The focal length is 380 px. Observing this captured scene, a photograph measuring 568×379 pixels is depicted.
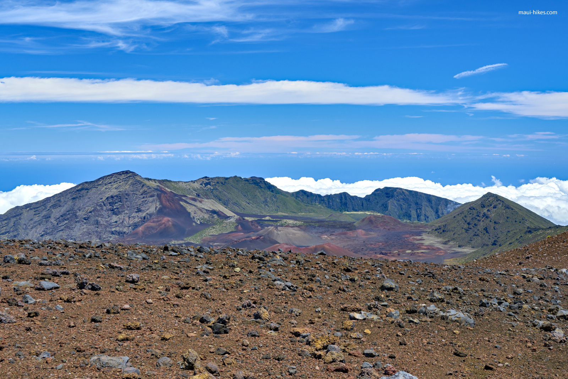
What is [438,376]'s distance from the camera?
9648 millimetres

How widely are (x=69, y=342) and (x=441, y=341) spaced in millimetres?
10245

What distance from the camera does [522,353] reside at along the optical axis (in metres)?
11.1

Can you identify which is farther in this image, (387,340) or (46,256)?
(46,256)

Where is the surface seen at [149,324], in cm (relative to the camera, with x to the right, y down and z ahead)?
(-372, 376, 1055)

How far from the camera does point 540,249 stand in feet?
89.1

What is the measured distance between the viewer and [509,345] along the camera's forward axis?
38.1 ft

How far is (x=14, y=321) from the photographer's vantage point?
9.93m

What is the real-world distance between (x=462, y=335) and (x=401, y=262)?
9952mm

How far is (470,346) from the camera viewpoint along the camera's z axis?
37.1 ft

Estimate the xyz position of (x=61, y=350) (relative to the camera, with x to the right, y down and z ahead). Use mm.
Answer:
(-5226, 3765, 8914)

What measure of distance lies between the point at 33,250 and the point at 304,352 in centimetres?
1357

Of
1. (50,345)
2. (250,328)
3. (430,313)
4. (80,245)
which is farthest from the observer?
(80,245)

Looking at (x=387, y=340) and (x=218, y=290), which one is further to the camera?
(x=218, y=290)

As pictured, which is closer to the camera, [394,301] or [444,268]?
[394,301]

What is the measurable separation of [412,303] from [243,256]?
26.9 feet

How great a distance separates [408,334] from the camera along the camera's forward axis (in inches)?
461

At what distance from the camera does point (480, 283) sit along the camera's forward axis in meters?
17.7

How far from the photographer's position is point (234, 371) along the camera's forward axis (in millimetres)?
8867

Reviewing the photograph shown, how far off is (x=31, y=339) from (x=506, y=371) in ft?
39.9

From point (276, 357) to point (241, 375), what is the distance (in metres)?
1.25

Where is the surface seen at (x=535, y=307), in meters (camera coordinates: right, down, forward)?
(9.78, 4.58, 14.77)

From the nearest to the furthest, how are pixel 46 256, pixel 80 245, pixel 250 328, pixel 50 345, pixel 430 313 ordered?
pixel 50 345 → pixel 250 328 → pixel 430 313 → pixel 46 256 → pixel 80 245
